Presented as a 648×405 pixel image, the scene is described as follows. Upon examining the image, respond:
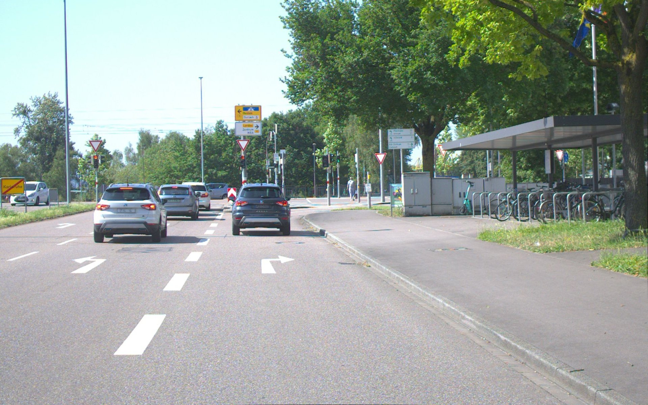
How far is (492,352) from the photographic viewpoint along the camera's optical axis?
10760mm

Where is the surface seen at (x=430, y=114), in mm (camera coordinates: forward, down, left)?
(44879, -3233, -4212)

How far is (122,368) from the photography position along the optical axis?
971 cm

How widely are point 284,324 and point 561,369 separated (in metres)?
4.35

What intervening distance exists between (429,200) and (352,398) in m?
34.3

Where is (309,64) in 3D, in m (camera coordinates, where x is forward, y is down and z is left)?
(48.22, -5.54, 0.51)

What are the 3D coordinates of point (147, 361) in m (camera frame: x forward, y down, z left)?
(10.03, 1.41, 1.51)

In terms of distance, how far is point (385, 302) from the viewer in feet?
49.5

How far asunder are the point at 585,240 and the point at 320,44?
22.0 metres

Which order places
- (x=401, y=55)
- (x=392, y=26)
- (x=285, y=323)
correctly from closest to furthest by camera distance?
(x=285, y=323) → (x=392, y=26) → (x=401, y=55)

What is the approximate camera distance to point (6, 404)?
8031mm

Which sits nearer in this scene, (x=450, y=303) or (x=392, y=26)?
(x=450, y=303)

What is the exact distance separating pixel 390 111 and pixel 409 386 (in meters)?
38.9

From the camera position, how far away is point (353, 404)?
818 centimetres

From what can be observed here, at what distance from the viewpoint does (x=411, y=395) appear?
8.50 meters

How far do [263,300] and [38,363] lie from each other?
5706mm

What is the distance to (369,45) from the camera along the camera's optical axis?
143ft

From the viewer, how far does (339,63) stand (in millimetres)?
44523

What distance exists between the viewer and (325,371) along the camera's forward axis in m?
9.59

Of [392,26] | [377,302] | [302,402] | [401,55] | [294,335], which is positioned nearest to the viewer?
[302,402]

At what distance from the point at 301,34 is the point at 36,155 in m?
12.6

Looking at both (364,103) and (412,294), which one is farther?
(364,103)

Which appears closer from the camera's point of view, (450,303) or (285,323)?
(285,323)
